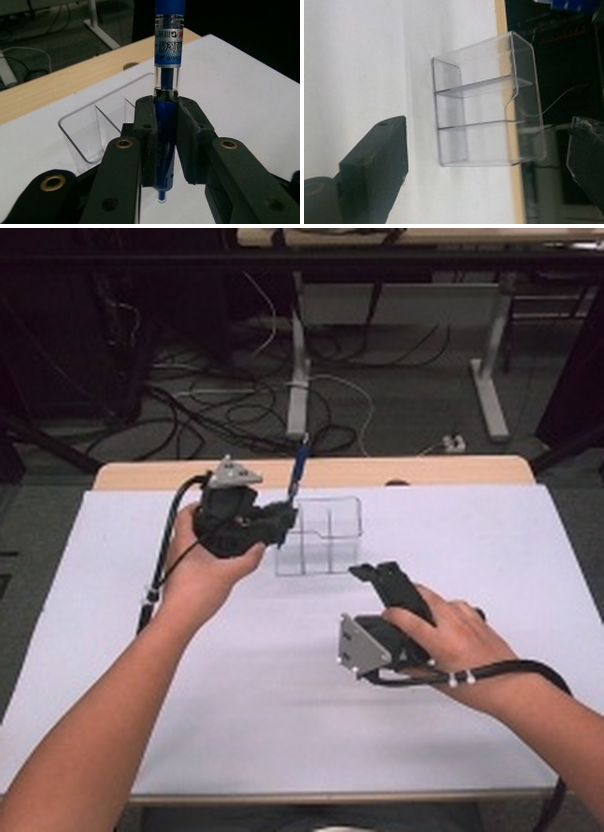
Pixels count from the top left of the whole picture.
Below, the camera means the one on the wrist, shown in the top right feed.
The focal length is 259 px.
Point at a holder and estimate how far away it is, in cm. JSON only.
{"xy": [483, 106], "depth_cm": 25.6}
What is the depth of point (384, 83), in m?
0.24
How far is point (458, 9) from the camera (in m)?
0.37
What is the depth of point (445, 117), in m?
0.29
